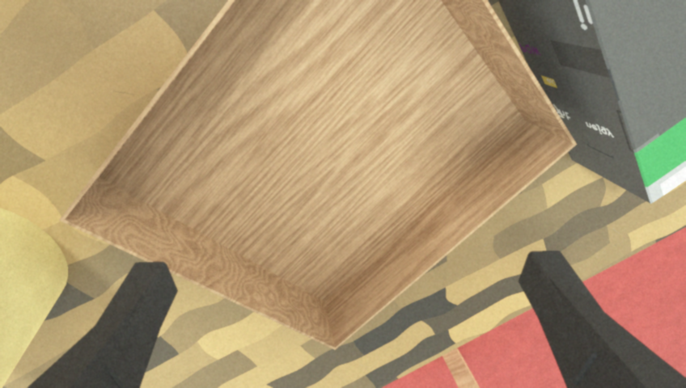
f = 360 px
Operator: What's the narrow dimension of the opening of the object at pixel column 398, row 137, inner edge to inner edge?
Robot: 6.4 in
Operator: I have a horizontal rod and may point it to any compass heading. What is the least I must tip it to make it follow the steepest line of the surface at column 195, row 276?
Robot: 89°
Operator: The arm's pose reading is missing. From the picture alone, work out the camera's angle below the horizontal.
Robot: 58°
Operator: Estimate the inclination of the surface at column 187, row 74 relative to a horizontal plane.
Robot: 0°
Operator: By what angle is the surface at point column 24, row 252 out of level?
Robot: 90°
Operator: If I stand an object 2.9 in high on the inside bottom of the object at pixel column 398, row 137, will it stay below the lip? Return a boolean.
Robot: False
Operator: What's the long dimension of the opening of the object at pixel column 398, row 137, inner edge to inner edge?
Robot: 7.1 in
